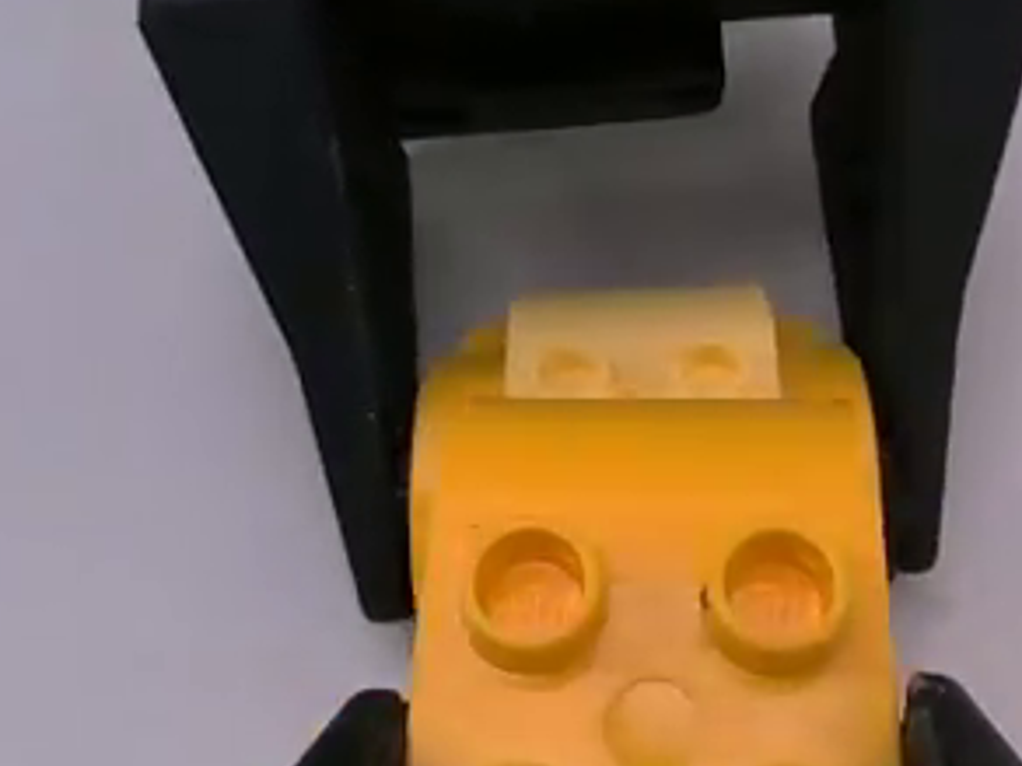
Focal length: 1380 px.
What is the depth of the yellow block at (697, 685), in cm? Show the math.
Actual size ≈ 3.2 cm
Endpoints: (414, 685), (897, 685)
Size in pixels = 897 - 414 = 483 px
Depth = focal length · actual size / size in pixels = 1380 · 3.2 / 483 = 9.1 cm
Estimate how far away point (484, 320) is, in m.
0.212
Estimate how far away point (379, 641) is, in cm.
18.1
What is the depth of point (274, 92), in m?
0.152
